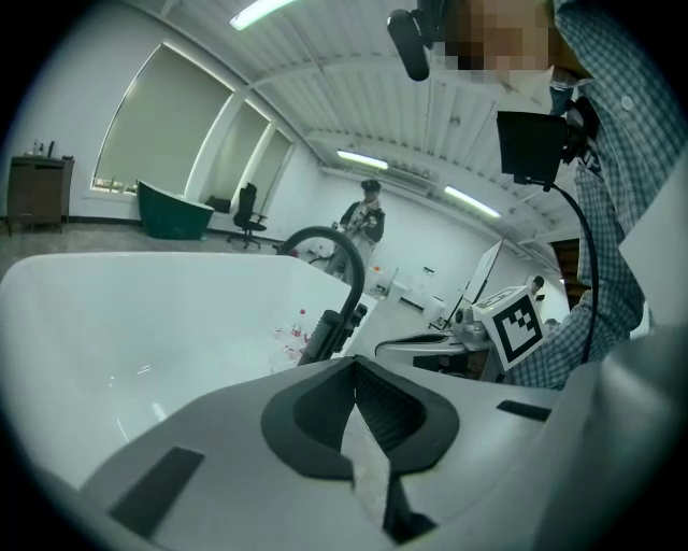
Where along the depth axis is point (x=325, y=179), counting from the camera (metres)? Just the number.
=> 4.56
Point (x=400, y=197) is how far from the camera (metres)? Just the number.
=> 3.96
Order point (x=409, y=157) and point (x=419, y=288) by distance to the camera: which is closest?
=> point (x=409, y=157)
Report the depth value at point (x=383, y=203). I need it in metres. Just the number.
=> 4.12
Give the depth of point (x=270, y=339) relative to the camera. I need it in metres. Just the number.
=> 0.91
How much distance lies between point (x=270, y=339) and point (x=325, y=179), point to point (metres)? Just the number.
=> 4.97
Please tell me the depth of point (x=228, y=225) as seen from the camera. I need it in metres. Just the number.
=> 2.83
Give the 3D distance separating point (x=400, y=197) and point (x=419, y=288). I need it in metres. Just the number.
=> 2.49
